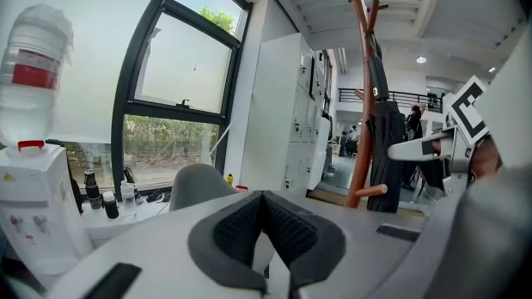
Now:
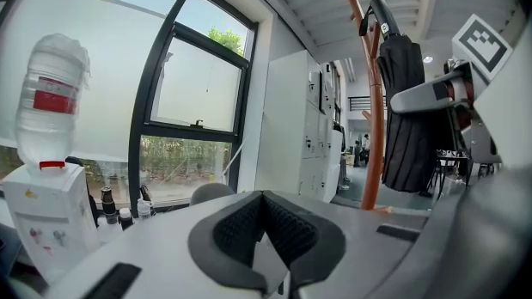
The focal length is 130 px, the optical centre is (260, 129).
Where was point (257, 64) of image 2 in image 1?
[248, 45]
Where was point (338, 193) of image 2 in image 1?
[323, 180]
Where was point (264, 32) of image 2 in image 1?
[258, 13]
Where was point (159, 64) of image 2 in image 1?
[145, 39]
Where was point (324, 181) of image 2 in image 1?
[310, 167]
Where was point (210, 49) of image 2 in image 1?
[201, 26]
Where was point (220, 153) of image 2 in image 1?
[207, 137]
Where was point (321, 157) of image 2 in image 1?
[309, 143]
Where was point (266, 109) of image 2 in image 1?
[256, 91]
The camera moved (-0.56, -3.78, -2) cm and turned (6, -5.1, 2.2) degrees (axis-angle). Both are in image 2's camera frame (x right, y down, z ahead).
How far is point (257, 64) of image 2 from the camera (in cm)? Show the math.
Same point in image 1: (248, 45)
Lens distortion: too large to triangulate
Estimated depth ≈ 134.3 cm
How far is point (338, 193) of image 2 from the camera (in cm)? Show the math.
Same point in image 1: (323, 180)
Lens distortion: too large to triangulate
Estimated depth ≈ 183.6 cm
